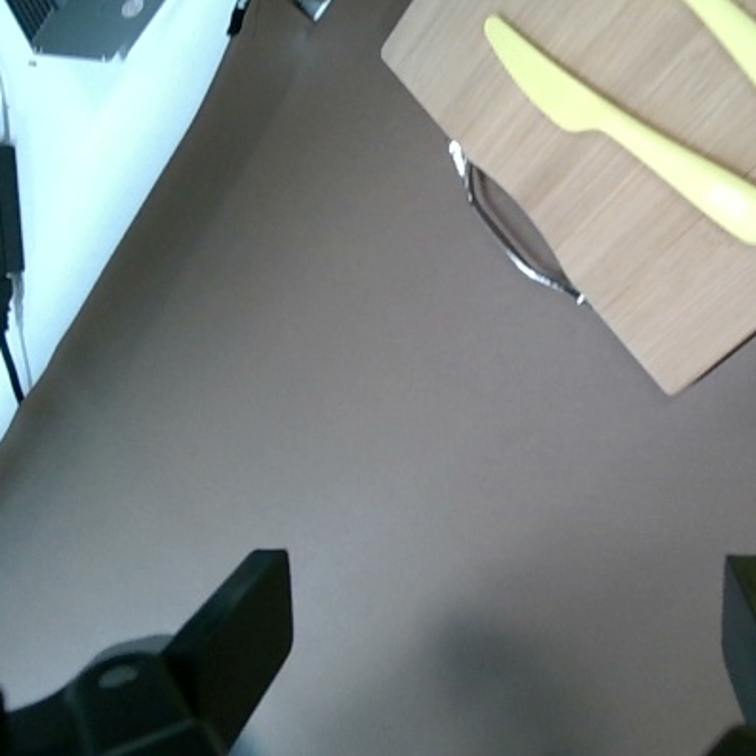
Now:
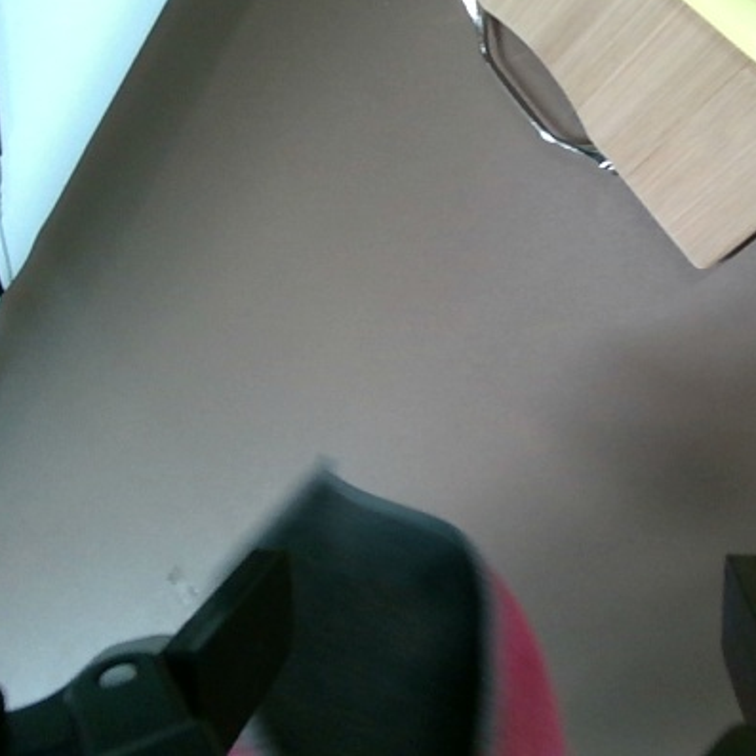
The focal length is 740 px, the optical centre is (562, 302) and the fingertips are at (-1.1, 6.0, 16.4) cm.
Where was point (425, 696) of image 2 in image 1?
out of view
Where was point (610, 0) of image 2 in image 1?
[580, 158]
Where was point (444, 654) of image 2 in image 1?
out of view
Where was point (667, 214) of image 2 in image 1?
[638, 345]
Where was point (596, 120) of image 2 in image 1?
[572, 261]
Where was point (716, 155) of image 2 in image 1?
[680, 294]
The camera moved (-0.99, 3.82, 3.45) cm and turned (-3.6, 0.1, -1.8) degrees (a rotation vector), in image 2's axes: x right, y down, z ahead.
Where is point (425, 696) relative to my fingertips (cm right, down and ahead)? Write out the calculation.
Match in image 1: out of view, so can't triangulate
Depth ≈ 17.1 cm
Right of the camera = (x - centre x) · depth / focal length = (425 - 562) · 17.1 / 740 = -3.2 cm
Down from the camera = (y - centre y) · depth / focal length = (696 - 302) · 17.1 / 740 = 9.1 cm
Offset = (right, down, depth) - fingertips = (-3.2, 9.1, 17.1) - (-1.1, 6.0, 16.4) = (-2.1, 3.1, 0.7) cm
Between the fingers? no
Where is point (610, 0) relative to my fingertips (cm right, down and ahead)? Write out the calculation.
Match in image 1: (580, 158)
Lens distortion: small
Without the rotation = (580, 158) rotated by (3.6, -0.1, 1.8) degrees = (584, 110)
Shift in y = 110 - 0 = 110 px
Pixels from centre = 110 - 302 = -192 px
Depth = (focal length · move down - pixels from centre · move ahead) / shift = (740 · 3.82 - (-192) · 3.45) / 110 = (2826.8 - (-662.4)) / 110 = 3489.2 / 110 = 31.7 cm
Right of the camera = (x - centre x) · depth / focal length = (610 - 562) · 31.7 / 740 = 2.1 cm
Down from the camera = (y - centre y) · depth / focal length = (0 - 302) · 31.7 / 740 = -12.9 cm
Offset = (right, down, depth) - fingertips = (2.1, -12.9, 31.7) - (-1.1, 6.0, 16.4) = (3.2, -18.9, 15.3) cm
Between the fingers? no
